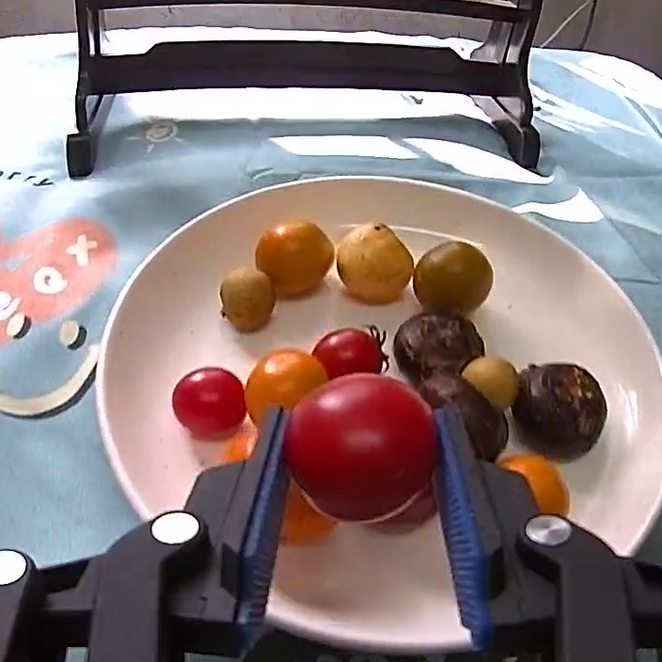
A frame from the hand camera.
(1) I'm curious how wide the red tomato seen at x=361, y=442 is. Measure in m. Roughly is fine. Leave out the unit.
Solution: 0.03
(2) Quick one: depth of the white plate seen at x=351, y=591? Measure in m. Roughly is fine. Leave out the unit.
Solution: 0.19
